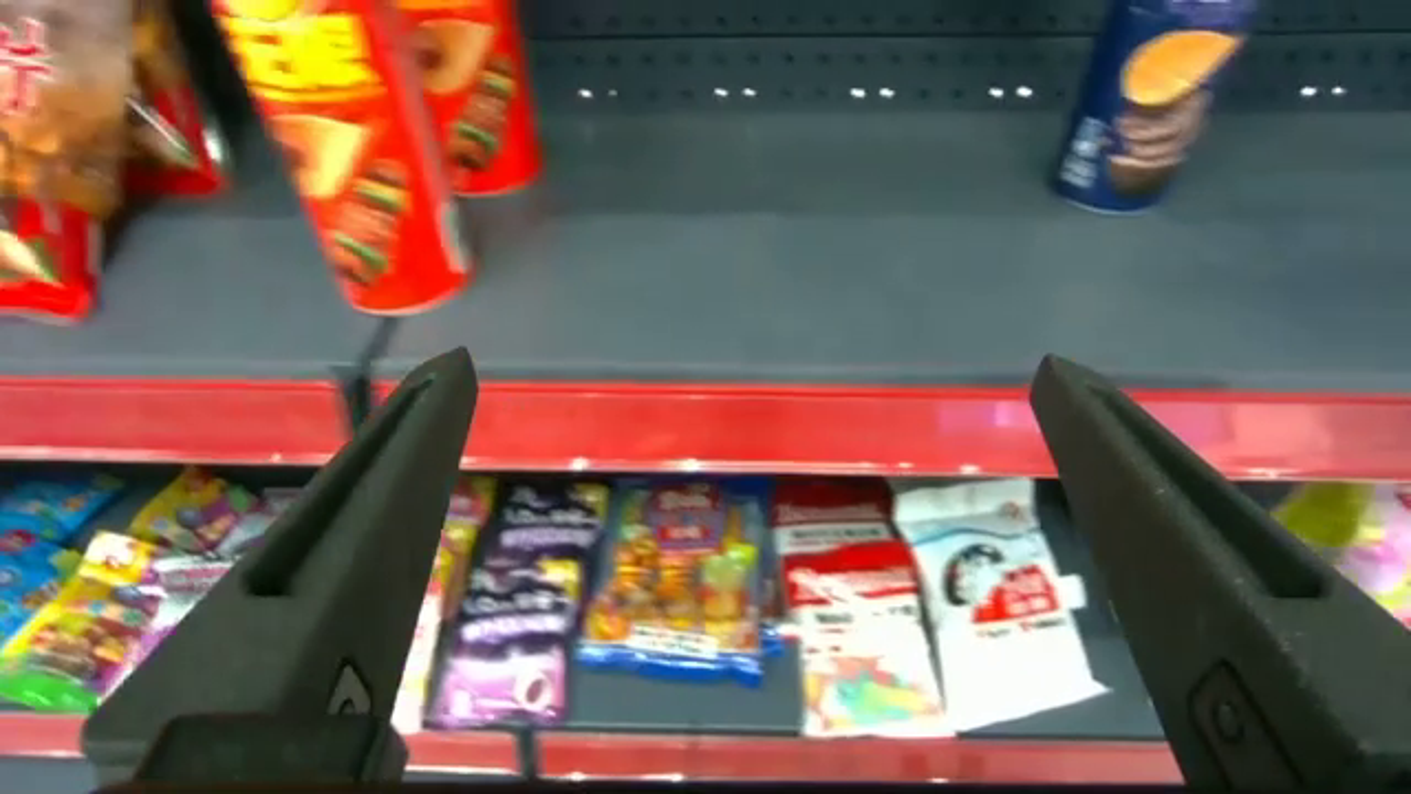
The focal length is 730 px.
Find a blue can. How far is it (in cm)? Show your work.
Pixel: (1169, 43)
Edge pixels: (1089, 64), (1202, 120)
Size in the image = √((1202 − 1089)² + (120 − 64)²) = 126 px
True size ≈ 6.5 cm
Depth = focal length × true size / size in the image = 730 × 6.5 / 126 = 37.7 cm
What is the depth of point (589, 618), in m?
0.66
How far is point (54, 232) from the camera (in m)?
0.37
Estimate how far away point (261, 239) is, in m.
0.41
